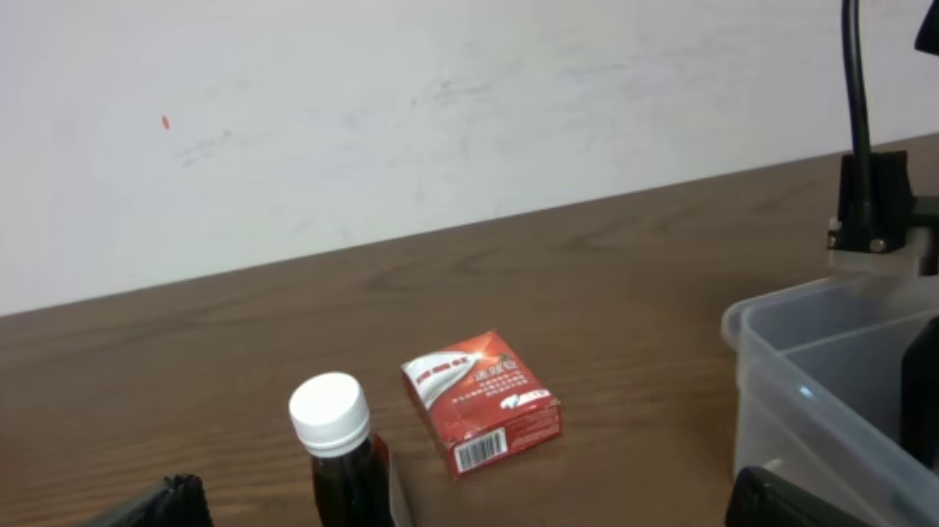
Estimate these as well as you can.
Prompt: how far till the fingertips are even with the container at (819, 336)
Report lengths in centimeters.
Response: 16.5 cm

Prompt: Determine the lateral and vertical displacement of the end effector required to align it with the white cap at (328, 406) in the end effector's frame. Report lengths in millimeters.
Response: left by 50 mm, down by 61 mm

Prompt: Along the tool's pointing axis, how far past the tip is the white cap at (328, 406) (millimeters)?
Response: 109 mm

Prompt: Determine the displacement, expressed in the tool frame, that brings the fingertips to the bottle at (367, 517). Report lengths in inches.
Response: left by 1.4 in, down by 4.4 in, forward by 3.9 in

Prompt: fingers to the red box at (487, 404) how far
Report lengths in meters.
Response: 0.224 m

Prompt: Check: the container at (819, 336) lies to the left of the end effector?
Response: no

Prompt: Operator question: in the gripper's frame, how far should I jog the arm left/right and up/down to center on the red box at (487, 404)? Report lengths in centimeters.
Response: right by 1.9 cm, down by 11.9 cm

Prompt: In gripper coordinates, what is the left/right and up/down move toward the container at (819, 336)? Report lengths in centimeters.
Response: right by 18.1 cm, down by 6.0 cm

